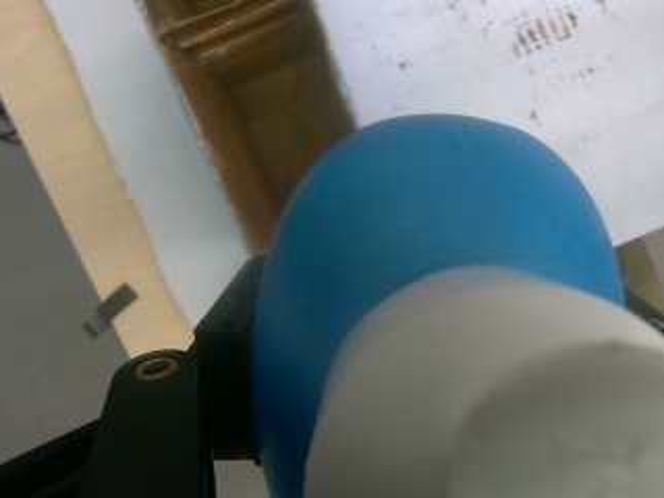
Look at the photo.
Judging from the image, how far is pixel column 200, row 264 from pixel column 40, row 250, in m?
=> 0.889 m.
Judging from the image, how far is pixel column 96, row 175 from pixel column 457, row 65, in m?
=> 0.390 m.
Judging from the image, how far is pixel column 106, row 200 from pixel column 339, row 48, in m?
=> 0.288 m.
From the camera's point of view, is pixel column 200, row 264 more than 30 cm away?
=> Yes.
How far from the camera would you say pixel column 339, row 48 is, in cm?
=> 44.9 cm.
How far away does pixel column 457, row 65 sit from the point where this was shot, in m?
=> 0.445 m.
